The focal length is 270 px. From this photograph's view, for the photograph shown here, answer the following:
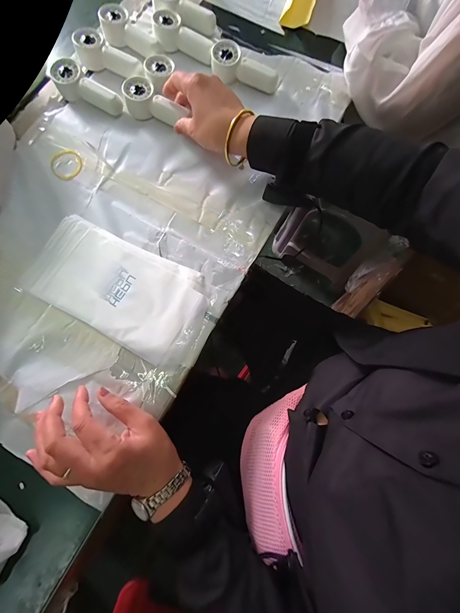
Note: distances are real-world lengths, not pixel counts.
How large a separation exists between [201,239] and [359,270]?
0.634 m

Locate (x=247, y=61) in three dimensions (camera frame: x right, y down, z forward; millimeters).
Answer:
(28, -386, 433)

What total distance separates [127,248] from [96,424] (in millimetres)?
227

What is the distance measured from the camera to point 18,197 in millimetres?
409

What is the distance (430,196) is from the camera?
0.857 ft

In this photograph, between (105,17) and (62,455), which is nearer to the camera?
(62,455)

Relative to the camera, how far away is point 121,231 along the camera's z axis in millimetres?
393

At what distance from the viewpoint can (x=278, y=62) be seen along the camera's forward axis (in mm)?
476

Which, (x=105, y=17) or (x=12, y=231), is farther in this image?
(x=105, y=17)

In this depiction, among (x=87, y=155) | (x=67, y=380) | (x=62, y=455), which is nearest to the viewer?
(x=62, y=455)

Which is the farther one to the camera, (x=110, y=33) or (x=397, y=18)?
(x=110, y=33)

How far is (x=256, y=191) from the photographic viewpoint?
16.07 inches

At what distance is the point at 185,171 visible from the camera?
0.422 metres

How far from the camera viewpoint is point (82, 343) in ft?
1.172

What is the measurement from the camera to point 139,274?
14.82 inches

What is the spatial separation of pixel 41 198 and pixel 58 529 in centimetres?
43.5

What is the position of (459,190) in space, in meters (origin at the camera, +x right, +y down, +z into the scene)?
(0.200, -0.101, 0.239)

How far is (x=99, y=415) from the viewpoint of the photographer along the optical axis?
33.7 cm

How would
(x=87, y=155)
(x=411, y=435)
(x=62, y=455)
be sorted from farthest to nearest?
(x=87, y=155), (x=62, y=455), (x=411, y=435)

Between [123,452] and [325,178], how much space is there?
1.183 feet

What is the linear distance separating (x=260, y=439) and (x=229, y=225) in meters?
0.309

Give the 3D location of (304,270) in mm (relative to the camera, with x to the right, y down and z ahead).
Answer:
(310, -149, 1147)

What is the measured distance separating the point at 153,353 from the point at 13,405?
0.586 feet
